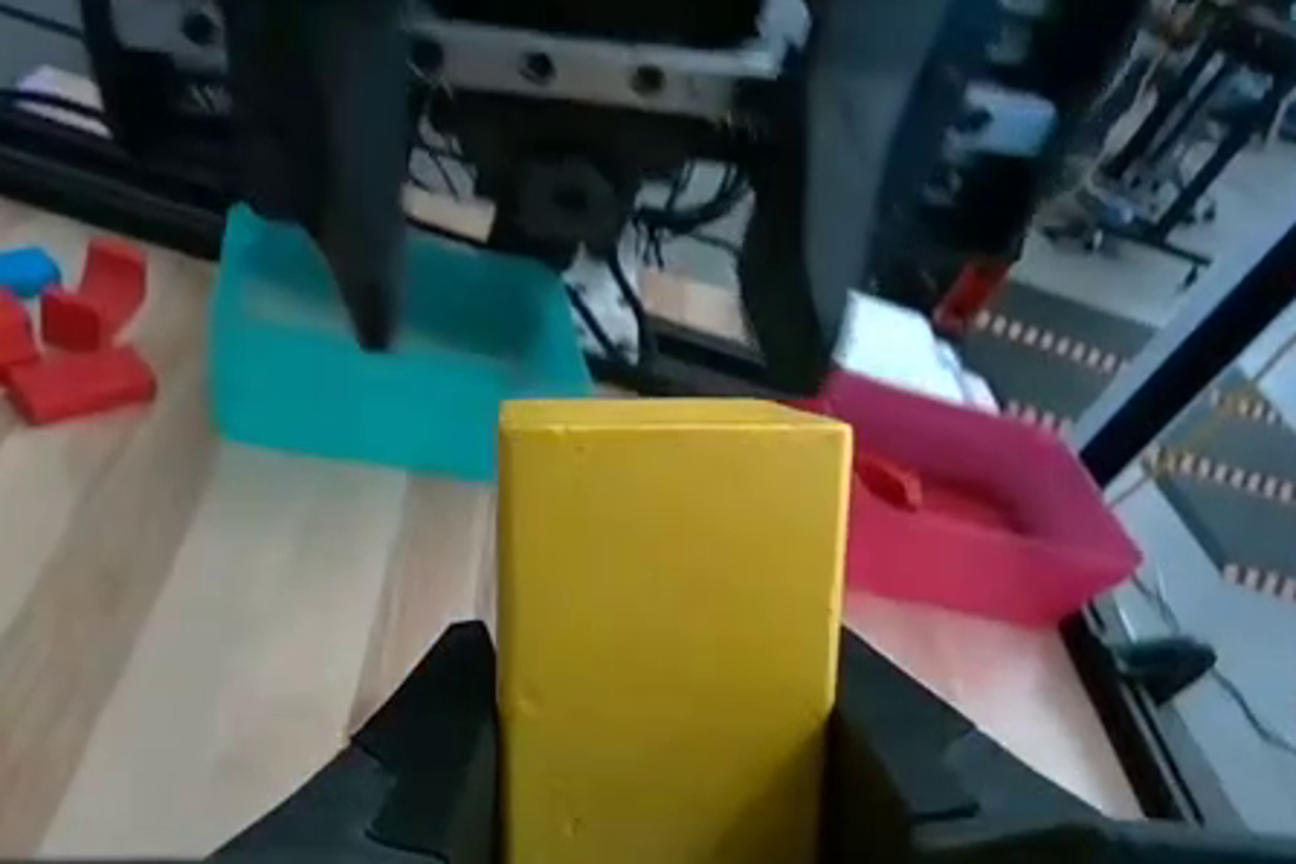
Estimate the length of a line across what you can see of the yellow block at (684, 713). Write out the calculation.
Real size ≈ 2.8 cm
Opposite edges: (503, 713), (827, 713)
Size in pixels = 827 − 503 = 324 px
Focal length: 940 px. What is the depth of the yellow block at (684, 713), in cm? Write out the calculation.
Depth = focal length × real size / size in pixels = 940 × 2.8 / 324 = 8.1 cm
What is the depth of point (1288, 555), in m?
2.610
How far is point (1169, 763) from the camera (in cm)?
48.6
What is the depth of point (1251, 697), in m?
2.076
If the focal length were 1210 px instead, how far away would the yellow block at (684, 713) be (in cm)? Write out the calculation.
Depth = focal length × real size / size in pixels = 1210 × 2.8 / 324 = 10.5 cm
